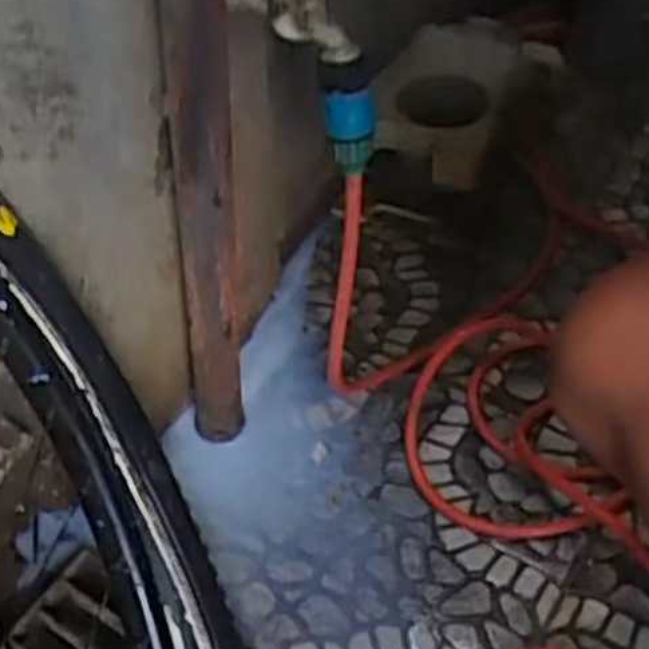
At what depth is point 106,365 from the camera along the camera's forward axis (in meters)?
0.670

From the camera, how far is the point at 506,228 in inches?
43.87

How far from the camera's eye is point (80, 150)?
68.3 centimetres

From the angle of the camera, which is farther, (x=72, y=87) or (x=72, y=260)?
(x=72, y=260)

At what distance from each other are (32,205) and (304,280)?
17.13 inches

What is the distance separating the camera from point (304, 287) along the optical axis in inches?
41.51

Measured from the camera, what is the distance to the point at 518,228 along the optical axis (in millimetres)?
1120

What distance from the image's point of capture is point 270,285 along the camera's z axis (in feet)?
3.411

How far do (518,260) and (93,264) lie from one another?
0.541m

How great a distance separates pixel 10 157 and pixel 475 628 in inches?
19.24

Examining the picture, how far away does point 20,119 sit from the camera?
62.5 centimetres

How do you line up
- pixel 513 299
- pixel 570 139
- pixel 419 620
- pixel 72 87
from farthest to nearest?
pixel 570 139 > pixel 513 299 > pixel 419 620 > pixel 72 87

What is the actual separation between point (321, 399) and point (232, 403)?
94mm

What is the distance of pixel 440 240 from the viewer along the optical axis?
1.118 m

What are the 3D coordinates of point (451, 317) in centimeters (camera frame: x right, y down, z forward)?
(12.8, -0.6, 103.5)

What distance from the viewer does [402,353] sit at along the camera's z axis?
1000 mm

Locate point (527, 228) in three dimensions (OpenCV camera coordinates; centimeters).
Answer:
(22.1, -10.4, 112.2)

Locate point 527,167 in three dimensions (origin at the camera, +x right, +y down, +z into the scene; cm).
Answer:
(21.7, -16.7, 110.6)

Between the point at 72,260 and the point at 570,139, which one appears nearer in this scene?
the point at 72,260

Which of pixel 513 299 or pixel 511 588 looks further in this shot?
pixel 513 299

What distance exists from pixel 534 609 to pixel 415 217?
0.487 metres

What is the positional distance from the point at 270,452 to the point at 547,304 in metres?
0.325

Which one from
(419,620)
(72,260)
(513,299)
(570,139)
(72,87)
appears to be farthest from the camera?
(570,139)
